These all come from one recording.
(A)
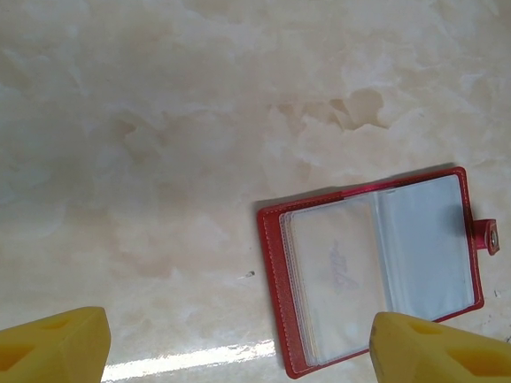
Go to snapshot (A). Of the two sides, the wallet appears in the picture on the right.
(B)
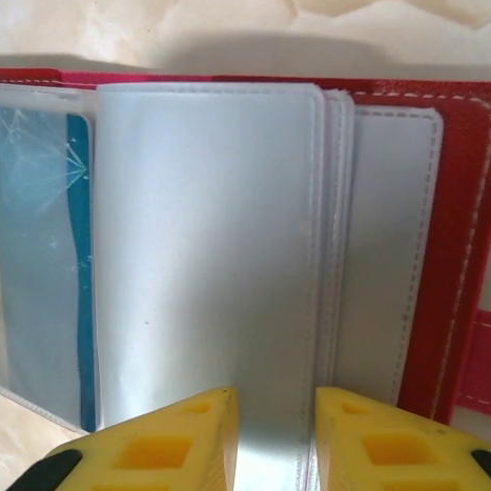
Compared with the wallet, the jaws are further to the right in the image.
